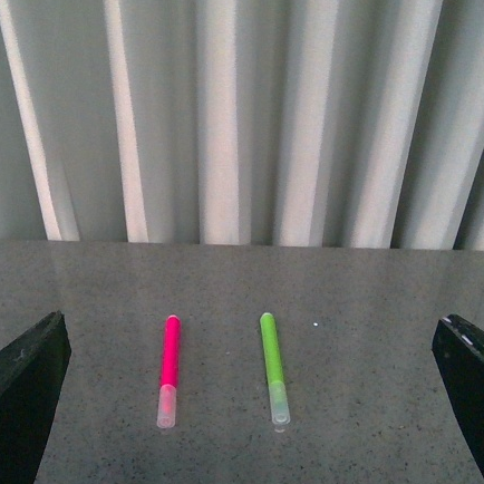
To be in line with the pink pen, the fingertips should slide 5 centimetres to the left.
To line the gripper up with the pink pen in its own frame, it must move 27 centimetres down.
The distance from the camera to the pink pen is 46 centimetres.
